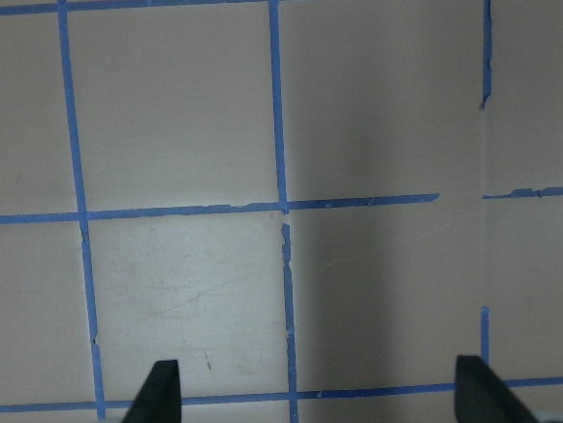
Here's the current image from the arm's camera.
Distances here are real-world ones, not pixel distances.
Operator: What's the distance between the point at [284, 338] and the point at [492, 411]?
Robot: 0.450 m.
Operator: What's the distance between the point at [386, 231] and the point at [248, 407]?
Robot: 0.279 m.
Operator: What's the distance between the point at [517, 384] and the point at [535, 75]?
Robot: 0.378 m.
Operator: Which is at less depth: the point at [492, 411] or the point at [240, 397]?
Robot: The point at [492, 411].
Operator: What's the distance to the point at [535, 75] from the camera position?
Robot: 0.519 m.
Operator: From the camera, how far is the point at [386, 231]?
Robot: 0.540 m.
